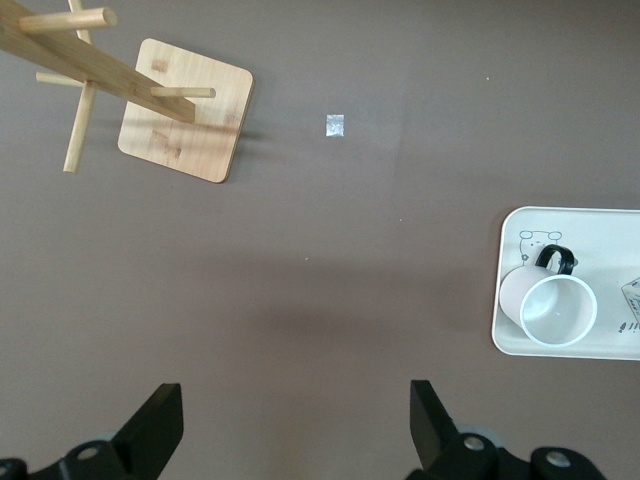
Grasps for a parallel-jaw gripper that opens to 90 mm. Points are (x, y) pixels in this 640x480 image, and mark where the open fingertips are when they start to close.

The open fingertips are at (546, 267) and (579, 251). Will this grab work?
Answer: No

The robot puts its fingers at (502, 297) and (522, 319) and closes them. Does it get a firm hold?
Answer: No

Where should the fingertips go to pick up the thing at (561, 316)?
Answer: [[555, 291], [586, 272]]

